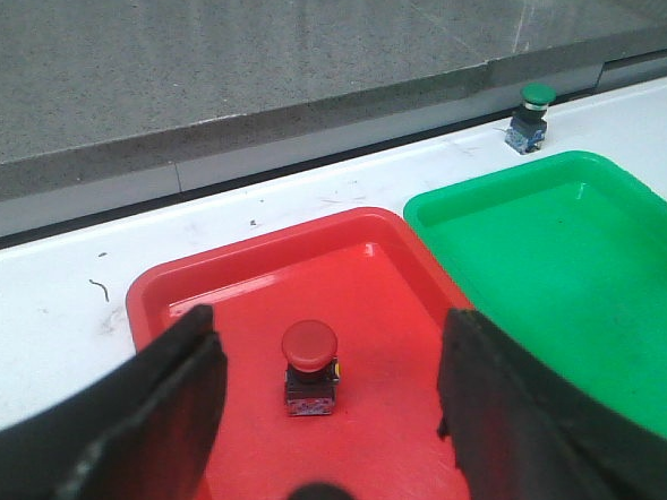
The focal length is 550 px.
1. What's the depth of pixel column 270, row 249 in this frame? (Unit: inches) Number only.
20.3
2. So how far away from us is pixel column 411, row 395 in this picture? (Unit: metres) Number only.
0.441
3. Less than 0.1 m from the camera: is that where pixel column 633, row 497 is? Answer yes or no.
Yes
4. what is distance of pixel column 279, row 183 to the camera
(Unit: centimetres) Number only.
62.6
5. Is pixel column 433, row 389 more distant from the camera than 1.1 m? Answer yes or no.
No
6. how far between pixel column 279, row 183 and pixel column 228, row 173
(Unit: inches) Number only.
2.3
